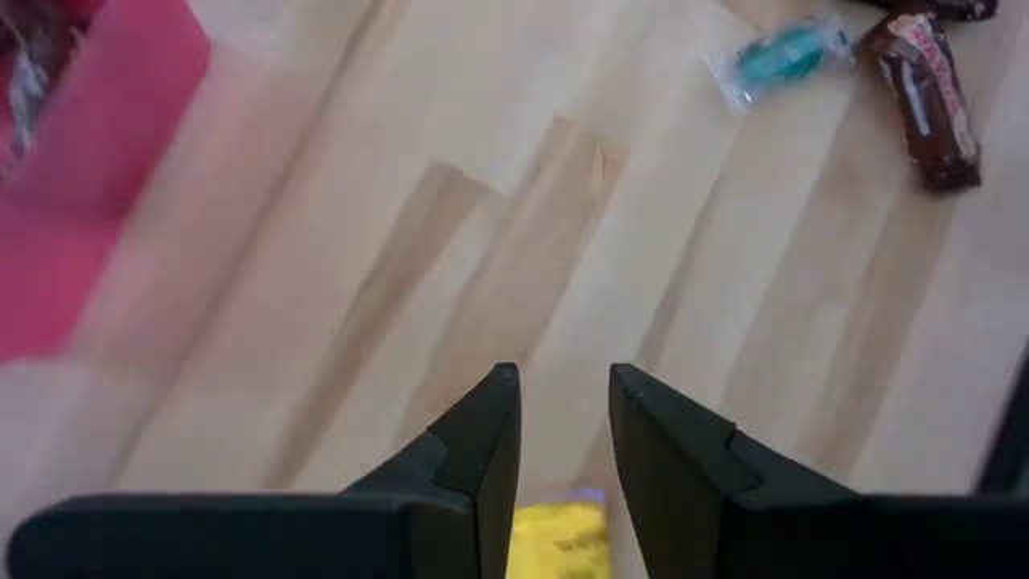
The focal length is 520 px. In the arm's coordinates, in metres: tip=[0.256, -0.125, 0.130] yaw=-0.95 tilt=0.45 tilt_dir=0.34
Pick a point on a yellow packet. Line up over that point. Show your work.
Yellow packet: pixel (558, 531)
Going straight down, the gripper lands at: (502, 360)
Offset right in the image ≈ 0.024 m
Offset up in the image ≈ -0.075 m
Image right, in the arm's axes = (cos(yaw), sin(yaw)) = (cos(-0.95), sin(-0.95)) = (0.582, -0.813)
Image up, in the arm's axes = (-sin(yaw), cos(yaw)) = (0.813, 0.582)
Move = offset right × image right + offset up × image up = 0.024 × (0.582, -0.813) + (-0.075) × (0.813, 0.582) = (-0.047, -0.063) m
Target = tip + move = (0.256, -0.125) + (-0.047, -0.063) = (0.209, -0.188) m
Length of the move = √((-0.047)² + (-0.063)²) = 0.079 m
Already lined up (within 0.02 m)? 0.079 ≥ 0.02, so no
